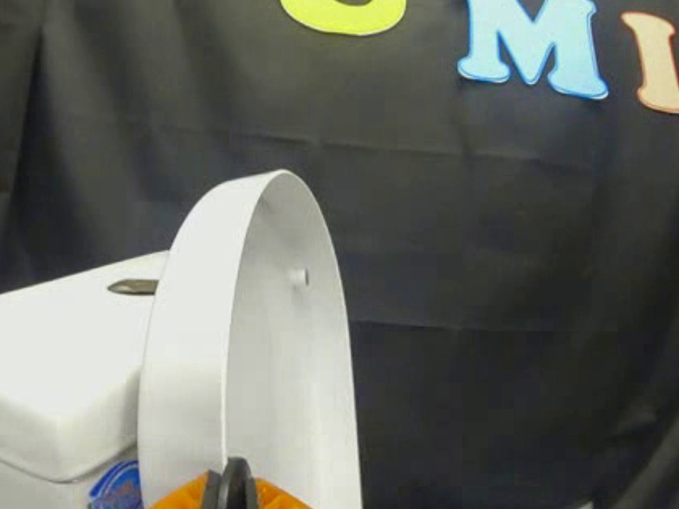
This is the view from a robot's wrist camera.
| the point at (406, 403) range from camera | 103.5 cm |
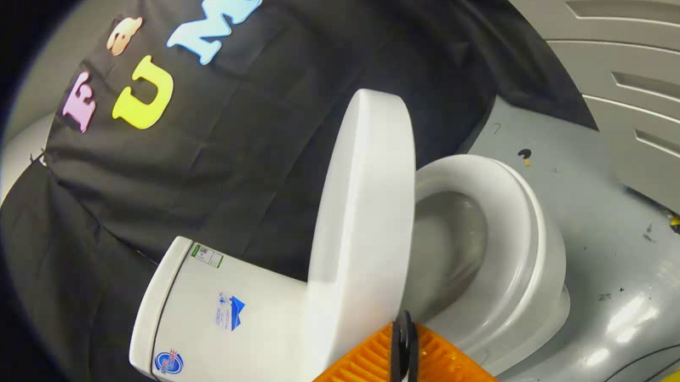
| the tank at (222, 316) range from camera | 38.6 cm |
